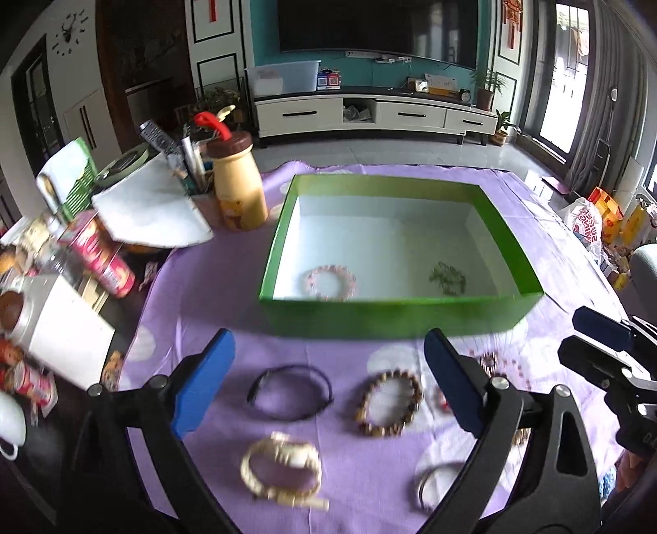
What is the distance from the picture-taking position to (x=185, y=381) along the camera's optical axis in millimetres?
70

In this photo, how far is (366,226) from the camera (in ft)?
1.192

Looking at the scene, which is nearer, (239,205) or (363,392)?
(363,392)

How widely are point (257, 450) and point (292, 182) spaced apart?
0.298 metres

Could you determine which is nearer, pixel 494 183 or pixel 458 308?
pixel 458 308

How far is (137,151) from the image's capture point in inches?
14.15

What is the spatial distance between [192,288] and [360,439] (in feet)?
0.852

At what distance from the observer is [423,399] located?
0.647 feet

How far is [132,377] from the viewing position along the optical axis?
0.197 m

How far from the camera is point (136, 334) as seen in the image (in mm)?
239

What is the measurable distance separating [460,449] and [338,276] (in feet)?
0.769

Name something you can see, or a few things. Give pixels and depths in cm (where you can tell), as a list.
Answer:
- pink bead bracelet (330,283)
- purple-clothed worktop (214,287): 29.0 cm
- green bracelet (447,279)
- green box (393,316): 20.4 cm

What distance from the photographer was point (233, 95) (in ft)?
4.696

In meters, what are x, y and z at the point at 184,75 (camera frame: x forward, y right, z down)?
(2.278, -1.936, -2.480)

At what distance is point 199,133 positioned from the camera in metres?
1.494

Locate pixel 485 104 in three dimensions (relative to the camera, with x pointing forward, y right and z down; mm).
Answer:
(1673, 1458, -1442)

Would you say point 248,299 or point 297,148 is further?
point 297,148

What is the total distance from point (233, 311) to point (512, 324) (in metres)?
0.320
